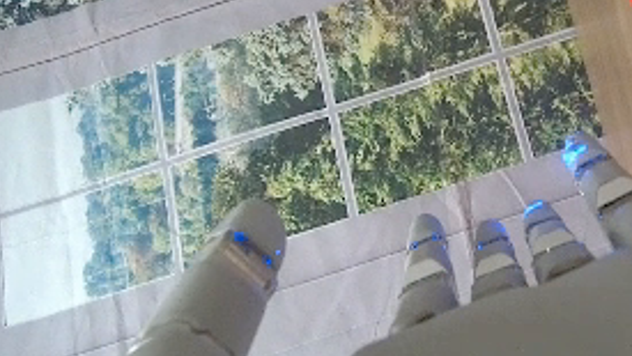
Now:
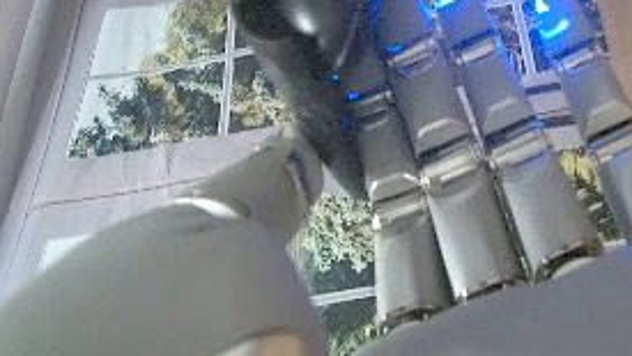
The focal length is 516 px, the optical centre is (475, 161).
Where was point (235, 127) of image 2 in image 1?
out of view
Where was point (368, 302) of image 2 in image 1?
[315, 124]
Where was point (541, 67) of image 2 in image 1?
out of view
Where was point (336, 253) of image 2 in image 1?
[278, 86]
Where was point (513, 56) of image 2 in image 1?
out of view
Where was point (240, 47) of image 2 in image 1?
out of view
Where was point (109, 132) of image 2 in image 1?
out of view
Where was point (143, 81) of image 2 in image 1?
out of view
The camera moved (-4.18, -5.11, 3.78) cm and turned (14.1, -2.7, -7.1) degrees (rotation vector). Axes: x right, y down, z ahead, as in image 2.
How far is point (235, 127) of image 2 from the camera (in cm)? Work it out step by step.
In image 1: out of view, so can't triangulate
Estimated depth ≈ 63.0 cm
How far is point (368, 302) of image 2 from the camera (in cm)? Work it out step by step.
In image 1: (315, 124)
Lens distortion: small, but non-square pixels can throw off triangulation
Estimated depth ≈ 52.7 cm
